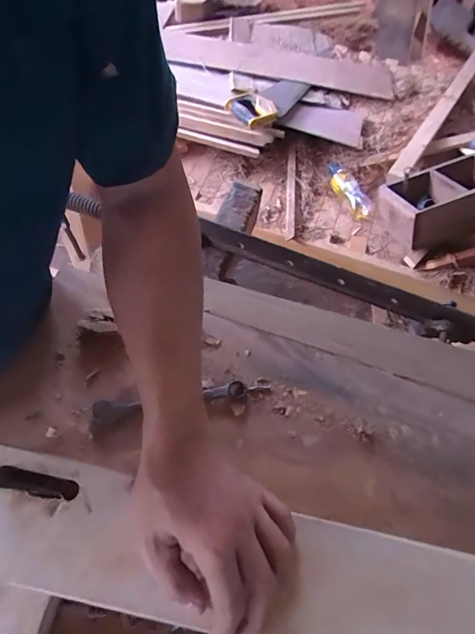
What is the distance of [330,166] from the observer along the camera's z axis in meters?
1.10

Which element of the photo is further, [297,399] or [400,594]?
[297,399]

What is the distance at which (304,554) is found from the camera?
0.31 metres

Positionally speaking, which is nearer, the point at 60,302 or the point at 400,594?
the point at 400,594

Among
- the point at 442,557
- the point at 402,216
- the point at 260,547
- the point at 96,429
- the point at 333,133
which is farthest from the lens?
the point at 333,133

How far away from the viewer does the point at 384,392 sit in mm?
471

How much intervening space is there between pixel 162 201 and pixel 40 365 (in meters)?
0.27

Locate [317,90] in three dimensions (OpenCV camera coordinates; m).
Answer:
(0.260, -0.733, 1.280)

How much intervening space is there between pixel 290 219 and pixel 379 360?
61.5 centimetres

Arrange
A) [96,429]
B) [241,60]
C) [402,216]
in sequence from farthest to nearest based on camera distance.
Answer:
[241,60] → [402,216] → [96,429]

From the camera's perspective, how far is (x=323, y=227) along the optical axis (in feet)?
3.41

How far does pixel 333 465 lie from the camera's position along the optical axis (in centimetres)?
42.4

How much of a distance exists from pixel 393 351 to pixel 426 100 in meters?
1.17

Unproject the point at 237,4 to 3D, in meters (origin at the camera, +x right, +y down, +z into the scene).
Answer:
(-0.001, -1.186, 1.502)

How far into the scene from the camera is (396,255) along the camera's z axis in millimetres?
999

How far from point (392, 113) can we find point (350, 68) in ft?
0.81

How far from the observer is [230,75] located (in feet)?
4.06

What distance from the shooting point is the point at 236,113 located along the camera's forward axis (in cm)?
107.3

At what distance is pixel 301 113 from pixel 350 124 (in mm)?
156

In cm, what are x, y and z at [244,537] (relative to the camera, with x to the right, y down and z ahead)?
(0.5, 15.4, 27.7)

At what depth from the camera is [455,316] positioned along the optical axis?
523 mm

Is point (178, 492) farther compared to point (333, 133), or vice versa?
point (333, 133)

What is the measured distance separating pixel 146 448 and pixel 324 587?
17.2 cm
